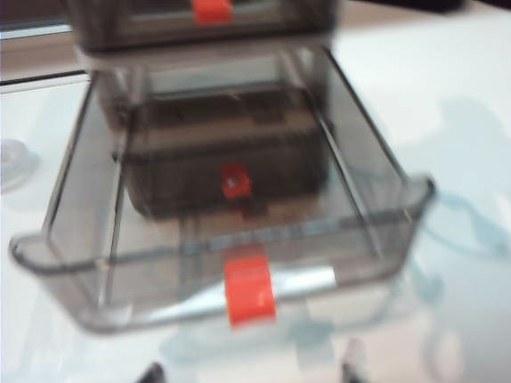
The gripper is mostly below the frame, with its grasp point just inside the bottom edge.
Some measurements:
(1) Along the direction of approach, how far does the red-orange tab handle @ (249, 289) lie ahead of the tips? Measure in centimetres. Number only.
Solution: 3.5
